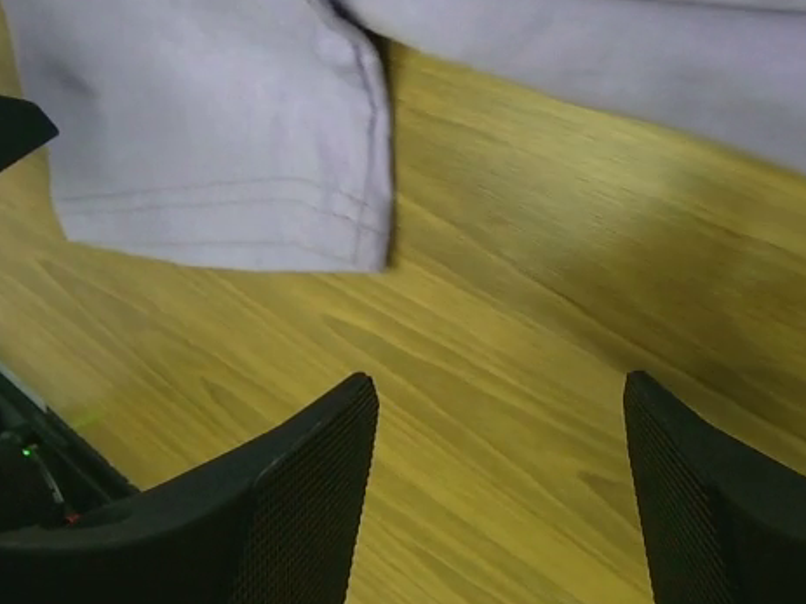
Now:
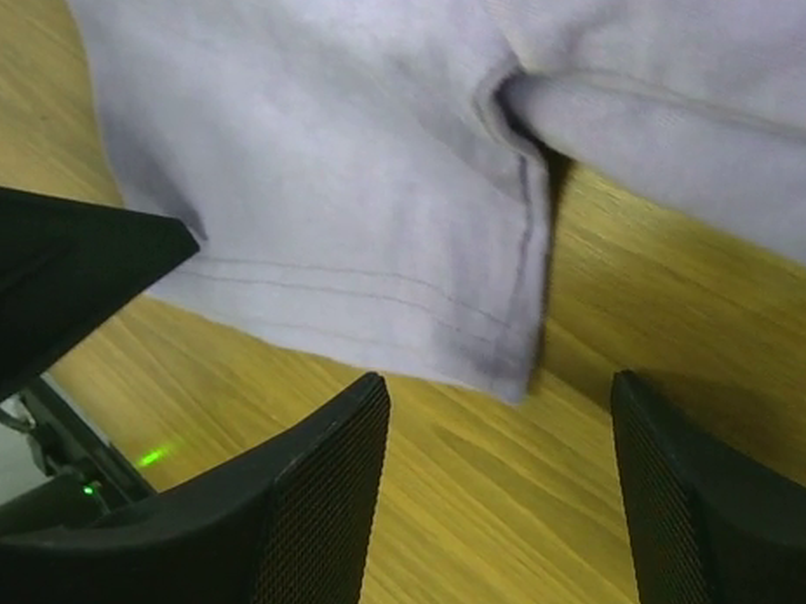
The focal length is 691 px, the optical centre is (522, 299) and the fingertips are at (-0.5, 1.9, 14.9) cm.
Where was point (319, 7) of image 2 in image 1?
out of view
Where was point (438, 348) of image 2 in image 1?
[315, 237]
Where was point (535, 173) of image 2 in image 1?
[369, 61]
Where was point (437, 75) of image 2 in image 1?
out of view
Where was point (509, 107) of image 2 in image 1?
out of view
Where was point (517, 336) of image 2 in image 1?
[373, 212]
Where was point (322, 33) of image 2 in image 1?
out of view
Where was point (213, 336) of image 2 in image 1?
[134, 272]
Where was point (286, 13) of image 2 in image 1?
out of view
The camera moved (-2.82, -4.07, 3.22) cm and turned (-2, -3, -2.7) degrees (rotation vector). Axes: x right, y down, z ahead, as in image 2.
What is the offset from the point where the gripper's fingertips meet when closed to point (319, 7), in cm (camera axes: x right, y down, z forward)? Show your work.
In image 1: out of view, so can't triangulate
Estimated depth ≈ 14.3 cm
Right of the camera = (x - centre x) × depth / focal length = (319 - 522) × 14.3 / 691 = -4.2 cm
Down from the camera = (y - centre y) × depth / focal length = (7 - 299) × 14.3 / 691 = -6.0 cm
Offset = (right, down, depth) - fingertips = (-4.2, -6.0, 14.3) - (-0.5, 1.9, 14.9) = (-3.7, -7.9, -0.6) cm
Between the fingers? no
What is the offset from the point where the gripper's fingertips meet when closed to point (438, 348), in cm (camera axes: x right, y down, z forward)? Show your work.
In image 1: (315, 237)
Lens distortion: small
Without the rotation = (315, 237) rotated by (2, 3, 2.7) degrees = (357, 205)
Disparity in y = 205 - 348 = -143 px
Pixels from centre = 205 - 299 = -94 px
Depth = (focal length × move down - pixels from centre × move ahead) / disparity = (691 × (-4.07) - (-94) × 3.22) / (-143) = (-2812.37 - (-302.68)) / (-143) = -2509.69 / (-143) = 17.6 cm
Right of the camera = (x - centre x) × depth / focal length = (438 - 522) × 17.6 / 691 = -2.1 cm
Down from the camera = (y - centre y) × depth / focal length = (348 - 299) × 17.6 / 691 = 1.2 cm
Offset = (right, down, depth) - fingertips = (-2.1, 1.2, 17.6) - (-0.5, 1.9, 14.9) = (-1.6, -0.7, 2.7) cm
Between the fingers? no
